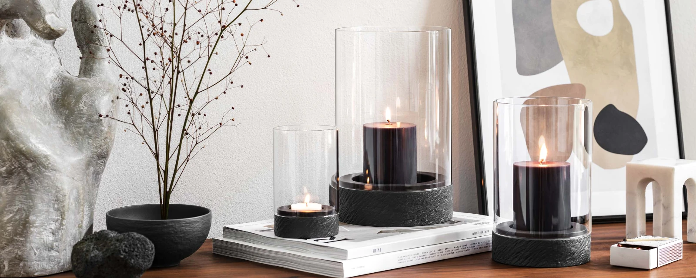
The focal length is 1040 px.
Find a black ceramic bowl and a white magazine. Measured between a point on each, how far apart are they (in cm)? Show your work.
Black ceramic bowl: at (165, 231), depth ≈ 134.3 cm
White magazine: at (366, 237), depth ≈ 140.0 cm
Offset in the image plane ≈ 26.2 cm
Depth offset = 140.0 - 134.3 = 5.7 cm
Distance = √(offset in the image plane² + depth offset²) = √(26.2² + 5.7²) = 26.8 cm
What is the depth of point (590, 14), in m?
1.77
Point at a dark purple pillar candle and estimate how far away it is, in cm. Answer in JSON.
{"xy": [541, 195], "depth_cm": 137.2}
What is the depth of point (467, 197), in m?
1.79
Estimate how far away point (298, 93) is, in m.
1.66
